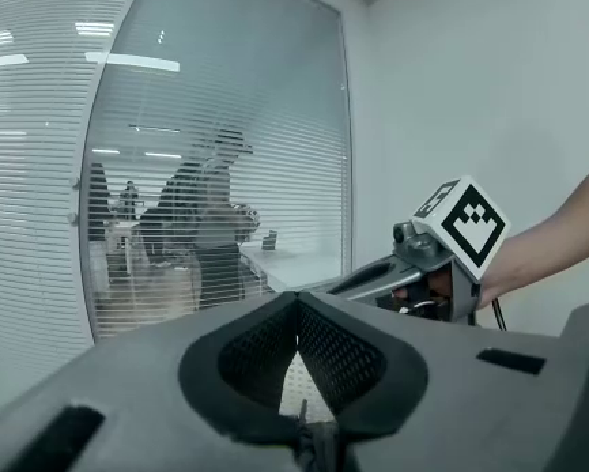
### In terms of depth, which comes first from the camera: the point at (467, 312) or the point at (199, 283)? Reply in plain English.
That's the point at (467, 312).

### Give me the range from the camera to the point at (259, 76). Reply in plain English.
66 cm.

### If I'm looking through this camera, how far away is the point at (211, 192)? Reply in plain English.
The point at (211, 192) sits about 68 cm away.

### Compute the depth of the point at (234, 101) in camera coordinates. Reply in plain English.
64 cm, roughly.

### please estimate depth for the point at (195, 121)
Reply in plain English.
It's 60 cm away.

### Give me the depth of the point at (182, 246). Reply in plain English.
Its depth is about 66 cm.

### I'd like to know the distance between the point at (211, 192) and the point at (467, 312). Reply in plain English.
It's about 72 cm.

